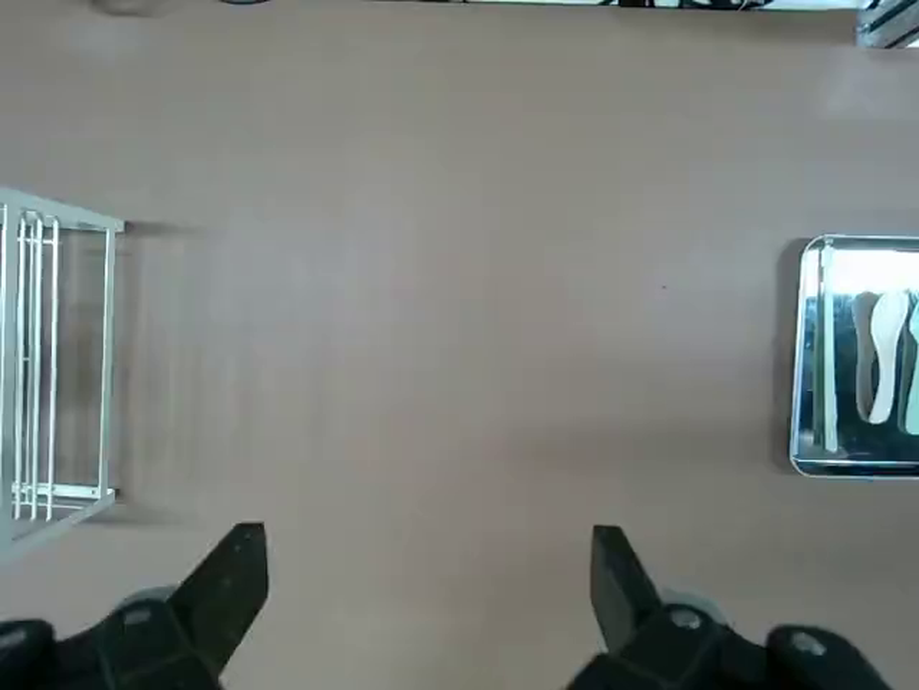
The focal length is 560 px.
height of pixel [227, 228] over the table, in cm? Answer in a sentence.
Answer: It's 0.0 centimeters up.
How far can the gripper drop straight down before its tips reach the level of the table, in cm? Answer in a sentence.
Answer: The drop is 46.3 centimeters.
